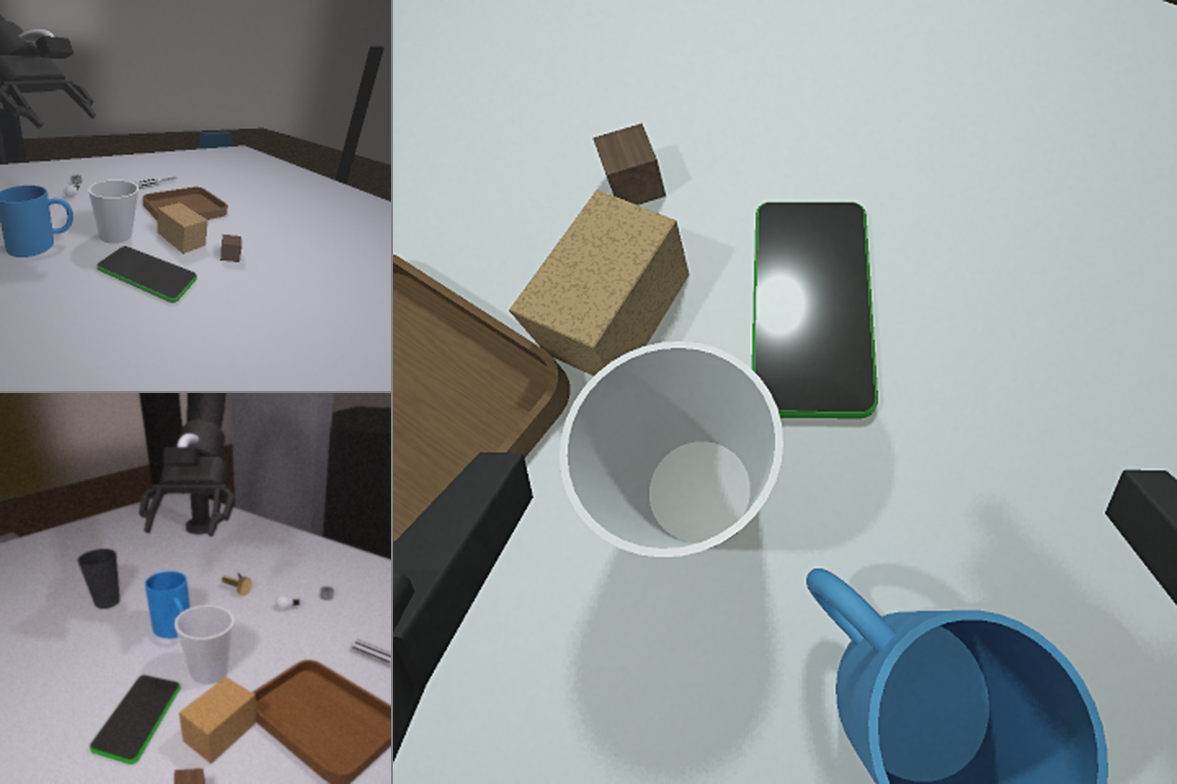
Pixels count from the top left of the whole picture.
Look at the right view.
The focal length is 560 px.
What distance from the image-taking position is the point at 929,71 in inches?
16.87

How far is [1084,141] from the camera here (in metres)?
0.405

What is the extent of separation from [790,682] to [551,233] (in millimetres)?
308

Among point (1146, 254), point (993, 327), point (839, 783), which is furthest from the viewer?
point (1146, 254)

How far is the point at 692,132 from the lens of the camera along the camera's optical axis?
402 mm

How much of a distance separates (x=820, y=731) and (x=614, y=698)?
0.328 feet

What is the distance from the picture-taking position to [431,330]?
1.098 feet

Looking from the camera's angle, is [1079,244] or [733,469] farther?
[1079,244]

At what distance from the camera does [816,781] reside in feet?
0.845

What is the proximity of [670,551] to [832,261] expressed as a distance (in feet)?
0.721

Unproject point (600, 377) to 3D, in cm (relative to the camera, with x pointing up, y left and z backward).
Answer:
(0.6, 7.6, -22.5)

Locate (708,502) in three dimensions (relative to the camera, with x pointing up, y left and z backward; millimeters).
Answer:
(-59, 41, -299)

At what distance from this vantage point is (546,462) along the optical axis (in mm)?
309

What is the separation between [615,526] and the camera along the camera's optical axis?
219 mm

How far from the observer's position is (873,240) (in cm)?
37.0

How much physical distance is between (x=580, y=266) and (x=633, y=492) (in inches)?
4.84

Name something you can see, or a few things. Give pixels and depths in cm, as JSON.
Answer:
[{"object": "phone", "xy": [814, 310], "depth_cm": 34.0}, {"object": "block", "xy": [630, 165], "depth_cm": 34.7}, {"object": "mug", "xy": [959, 696], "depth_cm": 26.9}, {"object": "cup", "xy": [671, 450], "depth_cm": 30.8}, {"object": "box", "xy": [605, 285], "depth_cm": 28.9}]
